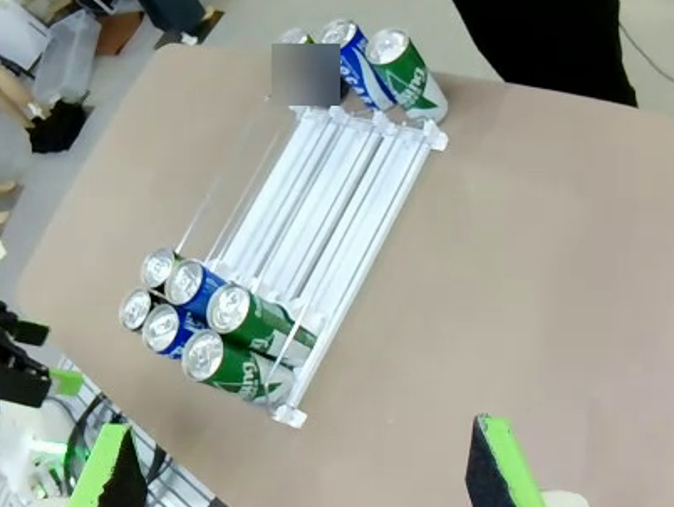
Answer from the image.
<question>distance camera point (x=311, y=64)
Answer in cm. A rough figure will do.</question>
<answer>77cm</answer>
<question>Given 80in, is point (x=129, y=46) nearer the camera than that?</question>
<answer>nope</answer>
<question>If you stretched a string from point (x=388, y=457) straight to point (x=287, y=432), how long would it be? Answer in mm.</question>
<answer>127mm</answer>
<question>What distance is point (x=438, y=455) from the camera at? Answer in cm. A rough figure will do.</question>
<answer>57cm</answer>
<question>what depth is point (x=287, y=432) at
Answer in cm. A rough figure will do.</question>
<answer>66cm</answer>
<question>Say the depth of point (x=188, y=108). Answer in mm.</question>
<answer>1012mm</answer>
